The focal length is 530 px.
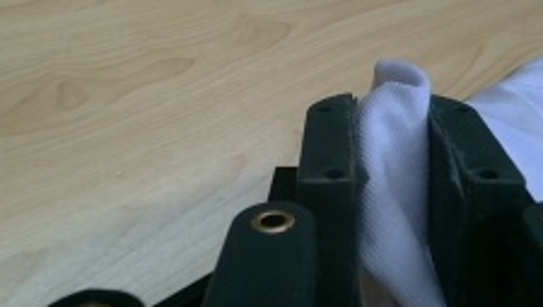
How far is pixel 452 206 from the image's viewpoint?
82 mm

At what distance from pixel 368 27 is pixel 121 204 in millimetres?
187

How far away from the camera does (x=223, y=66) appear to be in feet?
0.844

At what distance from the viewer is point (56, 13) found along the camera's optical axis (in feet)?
0.806

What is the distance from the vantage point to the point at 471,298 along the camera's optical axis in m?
0.081

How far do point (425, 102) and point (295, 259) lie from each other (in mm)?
65

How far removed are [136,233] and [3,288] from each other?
0.042 m

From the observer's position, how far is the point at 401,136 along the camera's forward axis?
108 mm

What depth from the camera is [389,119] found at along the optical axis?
0.361 ft

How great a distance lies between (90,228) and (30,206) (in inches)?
0.83

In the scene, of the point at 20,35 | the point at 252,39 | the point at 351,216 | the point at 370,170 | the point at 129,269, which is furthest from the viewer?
the point at 252,39

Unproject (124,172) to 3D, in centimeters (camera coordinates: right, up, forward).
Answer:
(-5.5, -0.7, 20.8)

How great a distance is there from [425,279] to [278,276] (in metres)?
0.039

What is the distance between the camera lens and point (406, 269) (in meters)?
0.092

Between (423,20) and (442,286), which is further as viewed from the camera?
(423,20)

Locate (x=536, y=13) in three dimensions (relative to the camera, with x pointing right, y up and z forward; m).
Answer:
(0.220, 0.116, 0.404)

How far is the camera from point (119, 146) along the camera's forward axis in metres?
0.214

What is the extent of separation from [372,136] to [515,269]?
0.134 feet

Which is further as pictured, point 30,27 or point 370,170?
point 30,27

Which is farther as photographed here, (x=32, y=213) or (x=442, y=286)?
(x=32, y=213)

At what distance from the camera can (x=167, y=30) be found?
10.27 inches

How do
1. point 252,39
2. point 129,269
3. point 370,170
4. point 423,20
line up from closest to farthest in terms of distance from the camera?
point 370,170, point 129,269, point 252,39, point 423,20

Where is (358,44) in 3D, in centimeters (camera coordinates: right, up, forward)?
(5.1, 6.4, 30.2)
